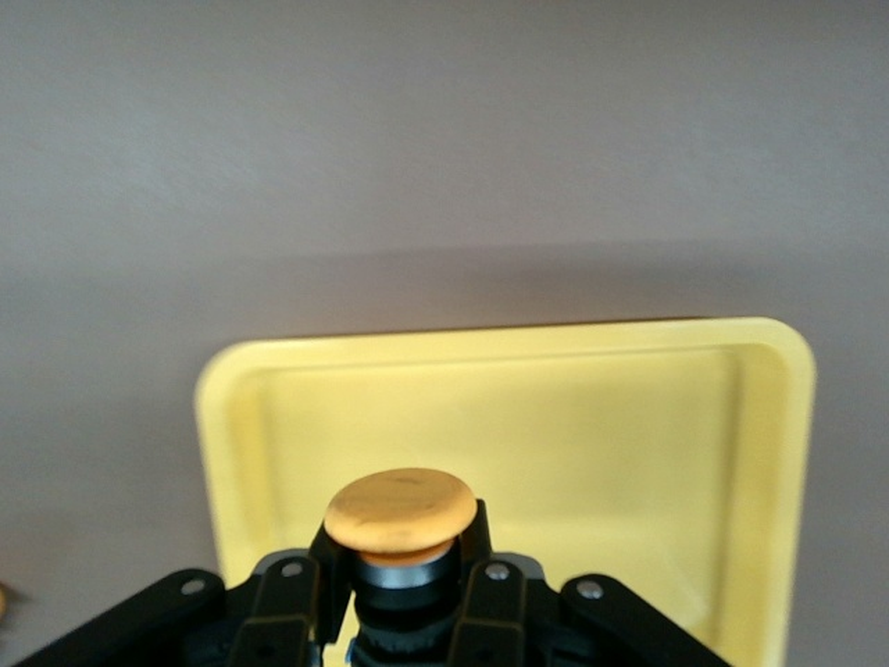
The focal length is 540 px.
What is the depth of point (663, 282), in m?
0.305
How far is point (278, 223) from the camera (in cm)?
29.0
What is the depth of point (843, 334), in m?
0.316
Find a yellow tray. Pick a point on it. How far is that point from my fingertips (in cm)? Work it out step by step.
Where the fingertips would meet: at (412, 531), depth ~ 16.4 cm
Yellow tray: at (634, 452), depth ~ 32.7 cm
Forward = object depth - fingertip depth = 32.7 - 16.4 = 16.3 cm
Right of the fingertips ~ 12.4 cm
Down from the fingertips ~ 1.2 cm
Total distance = sqrt(forward**2 + right**2 + down**2) = sqrt(16.3**2 + 12.4**2 + 1.2**2) = 20.5 cm
